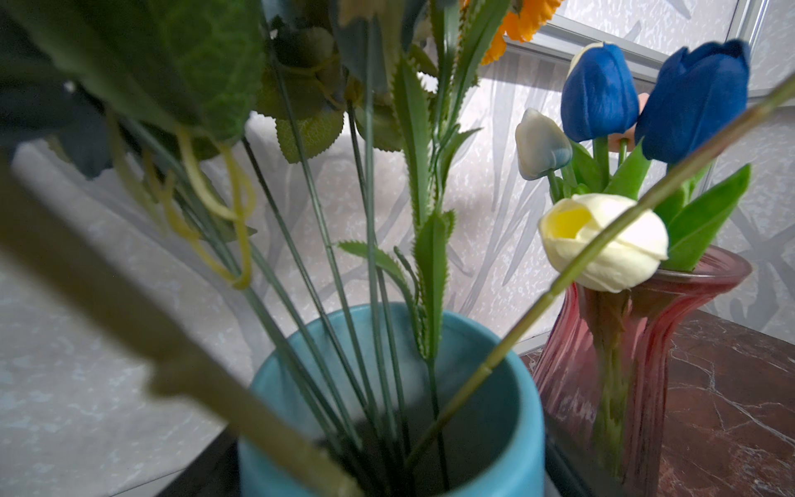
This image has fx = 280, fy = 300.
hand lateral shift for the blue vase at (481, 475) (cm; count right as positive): 1.8
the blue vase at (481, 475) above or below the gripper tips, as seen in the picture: below
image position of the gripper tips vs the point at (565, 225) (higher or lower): lower
